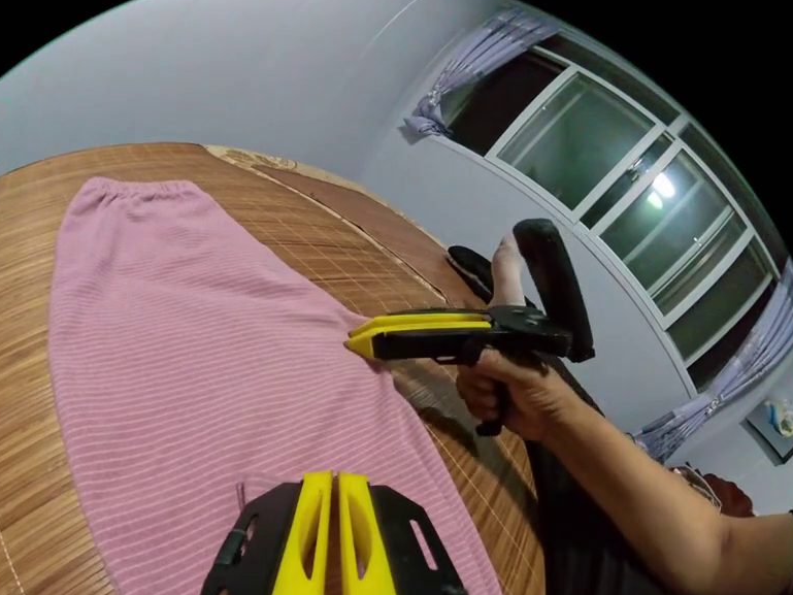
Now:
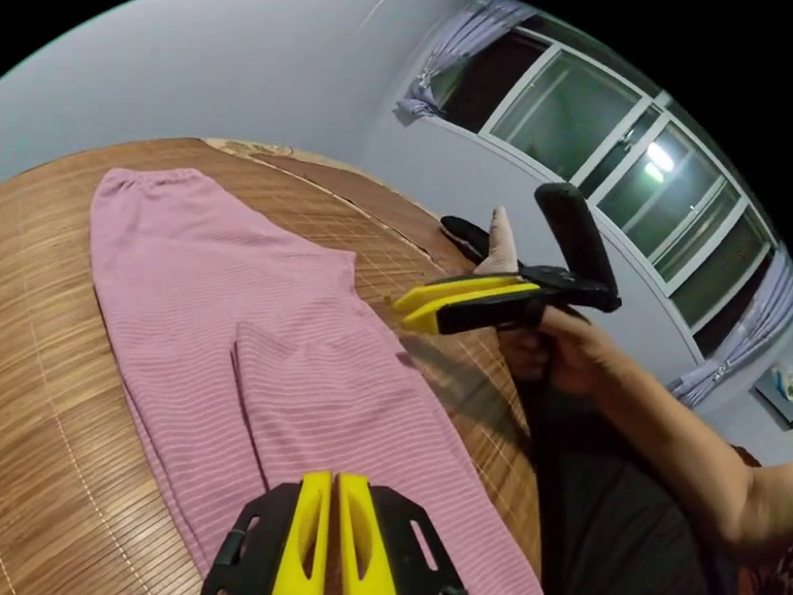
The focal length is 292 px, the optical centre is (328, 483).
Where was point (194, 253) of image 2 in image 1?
[184, 309]
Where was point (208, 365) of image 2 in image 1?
[214, 520]
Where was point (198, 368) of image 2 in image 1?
[200, 526]
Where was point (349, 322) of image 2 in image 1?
[381, 422]
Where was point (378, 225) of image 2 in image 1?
[392, 259]
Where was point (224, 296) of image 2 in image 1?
[225, 389]
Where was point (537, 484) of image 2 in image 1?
[552, 576]
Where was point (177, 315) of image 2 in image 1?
[163, 425]
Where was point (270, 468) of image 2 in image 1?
out of view
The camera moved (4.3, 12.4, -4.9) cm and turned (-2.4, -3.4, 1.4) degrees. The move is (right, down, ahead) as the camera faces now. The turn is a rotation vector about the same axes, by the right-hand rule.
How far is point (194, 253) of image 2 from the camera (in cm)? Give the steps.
Match in image 1: (184, 309)
Lens distortion: too large to triangulate
Depth: about 29.1 cm
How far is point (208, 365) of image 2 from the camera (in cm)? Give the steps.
Match in image 1: (214, 520)
Lens distortion: too large to triangulate
Depth: about 23.8 cm
